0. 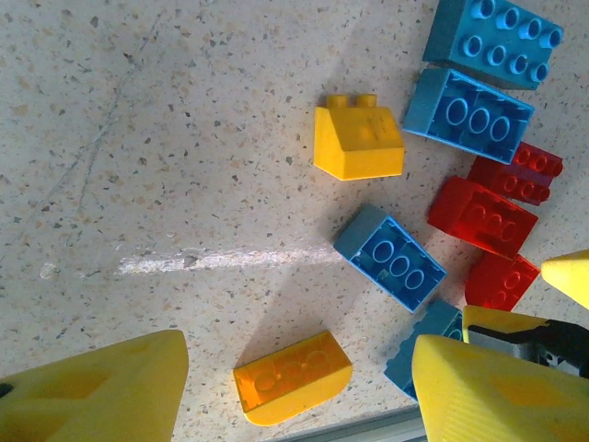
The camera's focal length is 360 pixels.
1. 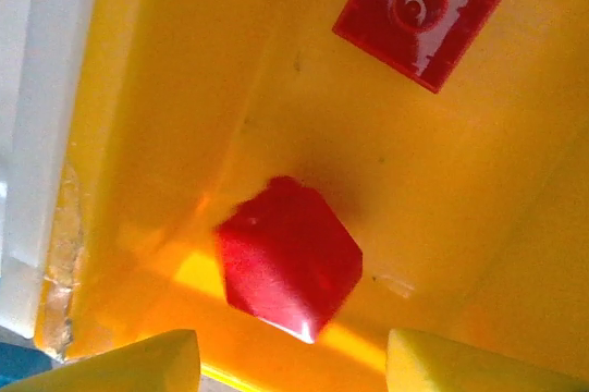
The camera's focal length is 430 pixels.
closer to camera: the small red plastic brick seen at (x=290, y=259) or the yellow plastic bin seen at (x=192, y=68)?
The yellow plastic bin.

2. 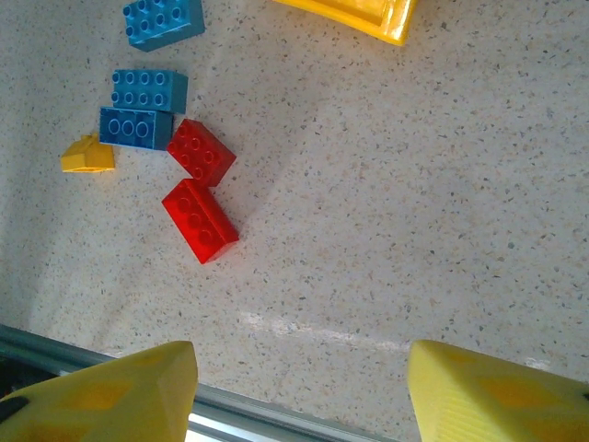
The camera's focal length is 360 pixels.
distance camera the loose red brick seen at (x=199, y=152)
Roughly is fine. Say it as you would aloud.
Eleven inches.

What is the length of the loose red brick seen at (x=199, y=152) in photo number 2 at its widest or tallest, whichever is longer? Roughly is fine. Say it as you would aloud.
Two inches.

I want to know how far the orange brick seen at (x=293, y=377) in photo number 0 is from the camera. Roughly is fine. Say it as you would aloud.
Eight inches.

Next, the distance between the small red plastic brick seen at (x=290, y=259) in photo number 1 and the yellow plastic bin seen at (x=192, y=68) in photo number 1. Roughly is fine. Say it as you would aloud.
Two inches.

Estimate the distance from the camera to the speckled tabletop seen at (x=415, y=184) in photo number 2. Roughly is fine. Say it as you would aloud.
Ten inches.

